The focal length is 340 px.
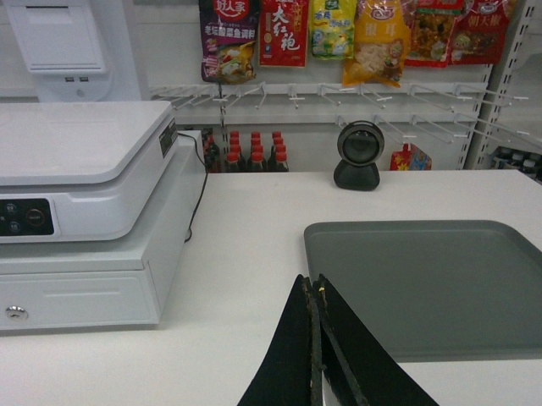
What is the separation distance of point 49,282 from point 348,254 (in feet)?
1.233

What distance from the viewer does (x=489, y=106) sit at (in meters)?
1.181

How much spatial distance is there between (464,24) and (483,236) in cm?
77.3

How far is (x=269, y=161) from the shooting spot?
968mm

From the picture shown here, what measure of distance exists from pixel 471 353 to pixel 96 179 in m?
0.420

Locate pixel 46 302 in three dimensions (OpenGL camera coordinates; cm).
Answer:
(-24.3, -9.7, -35.4)

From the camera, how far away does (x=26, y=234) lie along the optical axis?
0.317 meters

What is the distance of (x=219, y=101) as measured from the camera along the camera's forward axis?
43.62 inches

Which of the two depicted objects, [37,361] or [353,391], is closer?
[353,391]

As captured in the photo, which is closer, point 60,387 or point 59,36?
point 60,387

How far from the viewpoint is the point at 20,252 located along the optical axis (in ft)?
1.104

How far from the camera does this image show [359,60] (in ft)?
3.397

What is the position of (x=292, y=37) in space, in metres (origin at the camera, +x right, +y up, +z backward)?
(0.038, 0.506, -0.998)

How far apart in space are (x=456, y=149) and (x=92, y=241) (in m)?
1.252

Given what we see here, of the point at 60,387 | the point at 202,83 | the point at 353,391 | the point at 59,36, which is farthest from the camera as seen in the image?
the point at 202,83

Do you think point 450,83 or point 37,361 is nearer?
point 37,361

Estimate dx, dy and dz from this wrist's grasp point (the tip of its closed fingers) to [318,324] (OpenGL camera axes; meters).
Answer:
(0.001, -0.006, 0.014)

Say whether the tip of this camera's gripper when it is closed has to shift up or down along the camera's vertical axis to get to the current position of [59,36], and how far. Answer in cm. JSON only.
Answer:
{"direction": "up", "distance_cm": 29.3}

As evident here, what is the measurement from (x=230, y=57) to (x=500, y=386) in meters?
0.981

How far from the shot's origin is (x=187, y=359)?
0.360 m

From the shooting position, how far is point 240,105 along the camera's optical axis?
44.15 inches

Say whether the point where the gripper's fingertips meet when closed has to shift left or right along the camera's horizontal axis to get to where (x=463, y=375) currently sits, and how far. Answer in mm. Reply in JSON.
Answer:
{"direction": "right", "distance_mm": 179}

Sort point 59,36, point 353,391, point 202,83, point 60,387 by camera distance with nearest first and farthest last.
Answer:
point 353,391, point 60,387, point 59,36, point 202,83

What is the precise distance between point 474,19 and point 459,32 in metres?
0.048

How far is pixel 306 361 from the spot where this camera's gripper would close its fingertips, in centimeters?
3.4

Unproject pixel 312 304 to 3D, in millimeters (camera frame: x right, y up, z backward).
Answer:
(8, -23, -85)

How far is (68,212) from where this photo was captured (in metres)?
0.315
